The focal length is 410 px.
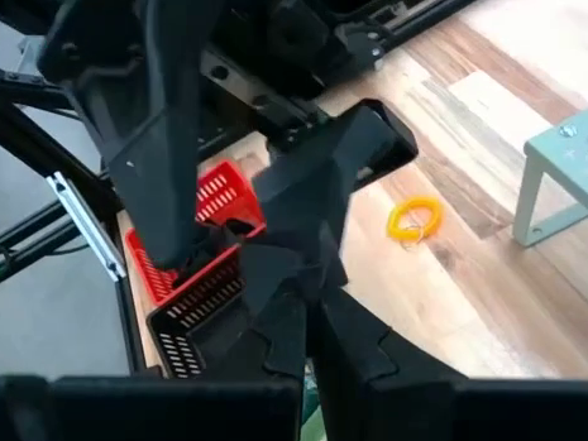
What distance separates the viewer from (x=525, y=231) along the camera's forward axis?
14.30 inches

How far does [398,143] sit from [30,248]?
0.579 meters

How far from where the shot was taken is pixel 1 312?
1.677 m

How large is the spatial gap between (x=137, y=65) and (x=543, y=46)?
0.517 metres

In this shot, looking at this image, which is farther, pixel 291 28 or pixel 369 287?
pixel 369 287

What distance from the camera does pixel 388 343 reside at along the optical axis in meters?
0.070

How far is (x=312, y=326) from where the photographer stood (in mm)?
88

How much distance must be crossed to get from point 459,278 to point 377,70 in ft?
0.999

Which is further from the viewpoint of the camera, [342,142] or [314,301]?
[342,142]

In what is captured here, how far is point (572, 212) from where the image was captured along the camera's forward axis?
15.07 inches

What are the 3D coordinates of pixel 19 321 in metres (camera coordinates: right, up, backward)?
(-1.140, -0.420, -1.621)

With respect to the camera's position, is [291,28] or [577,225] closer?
[291,28]

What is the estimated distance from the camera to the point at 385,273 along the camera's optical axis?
1.347 ft

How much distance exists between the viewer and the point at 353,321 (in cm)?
7.9

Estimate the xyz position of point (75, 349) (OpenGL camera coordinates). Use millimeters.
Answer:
(-815, -480, -1469)

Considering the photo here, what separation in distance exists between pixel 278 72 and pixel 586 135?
220mm

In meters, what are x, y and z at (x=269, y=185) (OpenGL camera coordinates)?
(-0.010, 0.014, -0.169)

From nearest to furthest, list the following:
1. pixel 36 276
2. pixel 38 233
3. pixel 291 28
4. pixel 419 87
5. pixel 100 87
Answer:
pixel 100 87
pixel 291 28
pixel 419 87
pixel 38 233
pixel 36 276

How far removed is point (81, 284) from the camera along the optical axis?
1615 mm

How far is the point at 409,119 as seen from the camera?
496mm

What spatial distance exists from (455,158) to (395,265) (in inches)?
5.44

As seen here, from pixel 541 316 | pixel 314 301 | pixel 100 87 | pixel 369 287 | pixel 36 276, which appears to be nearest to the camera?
pixel 314 301

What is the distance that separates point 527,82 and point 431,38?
14.0 centimetres
